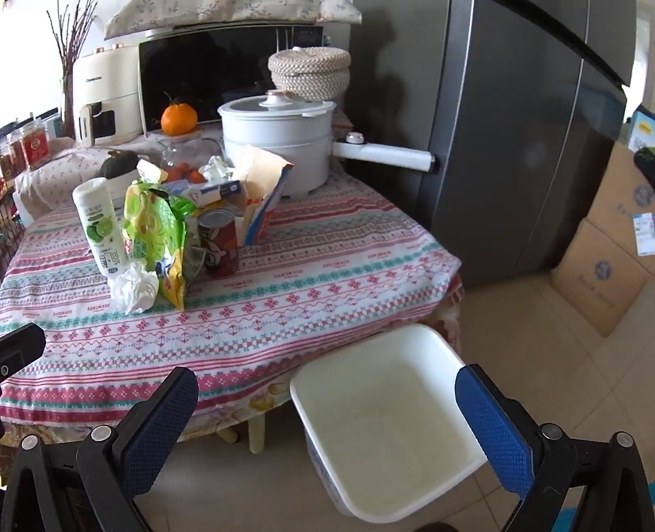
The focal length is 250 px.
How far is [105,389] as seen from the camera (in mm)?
234

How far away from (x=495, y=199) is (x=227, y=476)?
2.668 ft

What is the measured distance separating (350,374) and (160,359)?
244 mm

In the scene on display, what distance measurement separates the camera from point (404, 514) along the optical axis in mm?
201

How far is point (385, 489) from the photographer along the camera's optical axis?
0.38 metres

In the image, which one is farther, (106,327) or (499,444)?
(106,327)

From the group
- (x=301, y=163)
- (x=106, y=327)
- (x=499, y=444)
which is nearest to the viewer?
(x=499, y=444)

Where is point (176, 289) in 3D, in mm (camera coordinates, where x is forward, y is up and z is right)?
(316, -18, -181)

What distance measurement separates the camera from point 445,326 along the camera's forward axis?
1.444 feet

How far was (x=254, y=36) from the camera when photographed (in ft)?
1.59

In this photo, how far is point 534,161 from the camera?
55.9 centimetres

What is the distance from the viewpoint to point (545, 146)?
1.770ft

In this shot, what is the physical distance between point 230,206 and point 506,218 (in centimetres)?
65.1

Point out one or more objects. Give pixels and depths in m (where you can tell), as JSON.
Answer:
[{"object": "crumpled white tissue", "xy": [135, 286], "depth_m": 0.308}, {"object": "white empty bin", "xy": [389, 413], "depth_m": 0.473}, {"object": "white lime bottle", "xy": [102, 225], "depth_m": 0.273}, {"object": "red can", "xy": [218, 242], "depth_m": 0.340}, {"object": "grey fridge", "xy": [511, 143], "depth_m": 0.506}, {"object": "open paper bag", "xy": [262, 192]}]

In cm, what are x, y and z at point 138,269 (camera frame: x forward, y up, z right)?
(32.1, 0.7, -24.4)

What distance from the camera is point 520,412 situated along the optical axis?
0.07 metres

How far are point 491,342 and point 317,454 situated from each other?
22.18 inches

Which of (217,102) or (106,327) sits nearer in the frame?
(106,327)
